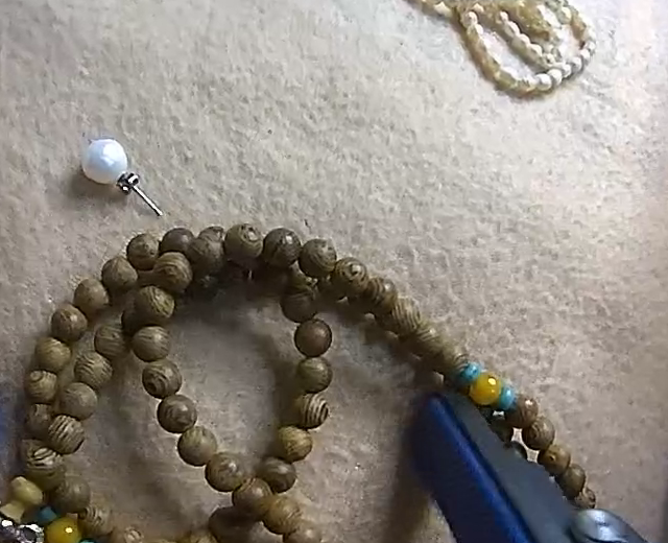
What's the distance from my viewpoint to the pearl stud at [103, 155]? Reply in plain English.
The depth is 0.116 m.
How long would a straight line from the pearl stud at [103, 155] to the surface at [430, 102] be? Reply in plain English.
The distance is about 0.074 m.
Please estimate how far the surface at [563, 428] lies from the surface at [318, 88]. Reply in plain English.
roughly 0.091 m
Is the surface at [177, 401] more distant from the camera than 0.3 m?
No
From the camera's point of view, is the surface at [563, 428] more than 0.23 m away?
No
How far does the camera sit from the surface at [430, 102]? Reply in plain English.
Roughly 0.143 m.
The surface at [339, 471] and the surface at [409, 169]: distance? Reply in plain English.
Just about 0.064 m.
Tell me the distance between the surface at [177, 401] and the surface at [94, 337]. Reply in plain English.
It's about 0.020 m.
